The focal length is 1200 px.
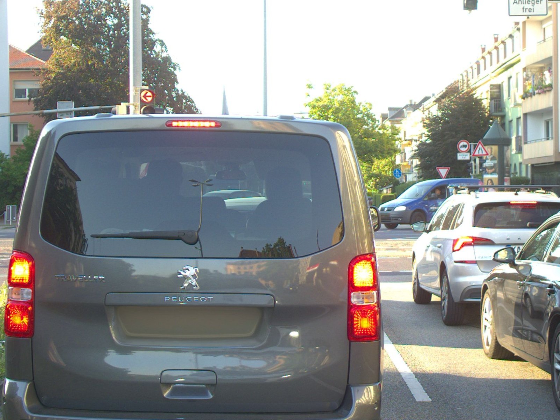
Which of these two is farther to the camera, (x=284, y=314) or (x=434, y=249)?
(x=434, y=249)

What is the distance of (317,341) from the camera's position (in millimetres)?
5492

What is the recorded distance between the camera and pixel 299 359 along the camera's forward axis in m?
5.54

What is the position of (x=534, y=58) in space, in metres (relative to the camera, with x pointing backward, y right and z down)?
(-72.82, 15.51, -9.12)

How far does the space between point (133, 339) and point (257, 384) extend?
61 cm

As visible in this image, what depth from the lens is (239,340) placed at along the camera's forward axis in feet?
18.2

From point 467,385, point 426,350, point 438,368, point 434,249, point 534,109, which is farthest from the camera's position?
point 534,109

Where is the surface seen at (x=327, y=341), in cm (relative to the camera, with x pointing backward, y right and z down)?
(-552, 22, 60)

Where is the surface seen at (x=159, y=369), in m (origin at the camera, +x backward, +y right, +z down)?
(-5.51, -0.55, 0.73)

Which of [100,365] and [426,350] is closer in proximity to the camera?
[100,365]

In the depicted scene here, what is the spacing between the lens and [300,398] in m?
5.50

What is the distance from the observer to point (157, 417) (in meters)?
5.49

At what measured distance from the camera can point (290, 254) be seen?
216 inches

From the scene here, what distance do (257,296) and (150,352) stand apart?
557 millimetres

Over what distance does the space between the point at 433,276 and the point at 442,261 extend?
36.2 inches

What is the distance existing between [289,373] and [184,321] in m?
0.54

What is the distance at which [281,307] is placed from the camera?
5.48 metres

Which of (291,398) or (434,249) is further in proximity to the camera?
(434,249)

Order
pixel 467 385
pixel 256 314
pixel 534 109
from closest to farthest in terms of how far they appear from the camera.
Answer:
pixel 256 314 → pixel 467 385 → pixel 534 109

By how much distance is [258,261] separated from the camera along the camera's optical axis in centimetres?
553

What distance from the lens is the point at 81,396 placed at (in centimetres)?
551

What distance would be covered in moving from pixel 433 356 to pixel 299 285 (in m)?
6.06

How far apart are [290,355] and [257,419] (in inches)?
13.0
